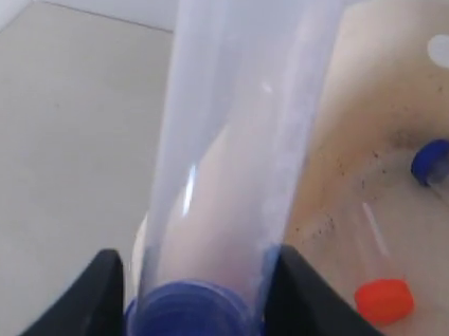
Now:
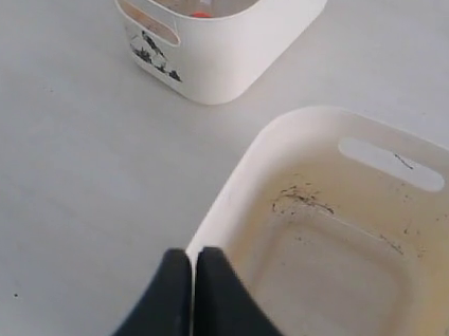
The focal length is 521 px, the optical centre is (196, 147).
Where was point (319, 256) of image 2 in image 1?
out of view
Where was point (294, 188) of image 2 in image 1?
out of view
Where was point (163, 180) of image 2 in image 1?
out of view
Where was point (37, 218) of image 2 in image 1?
out of view
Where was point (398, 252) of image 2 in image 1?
out of view
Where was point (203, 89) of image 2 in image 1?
out of view
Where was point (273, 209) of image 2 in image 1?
out of view
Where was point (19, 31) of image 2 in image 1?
hidden
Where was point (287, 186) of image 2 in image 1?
out of view
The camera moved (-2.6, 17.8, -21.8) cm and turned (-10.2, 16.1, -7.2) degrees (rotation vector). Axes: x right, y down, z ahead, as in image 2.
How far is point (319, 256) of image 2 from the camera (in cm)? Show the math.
Same point in image 1: out of view, so can't triangulate
Estimated depth ≈ 46.7 cm
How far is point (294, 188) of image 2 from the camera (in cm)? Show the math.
Same point in image 1: out of view, so can't triangulate
Estimated depth ≈ 47.5 cm
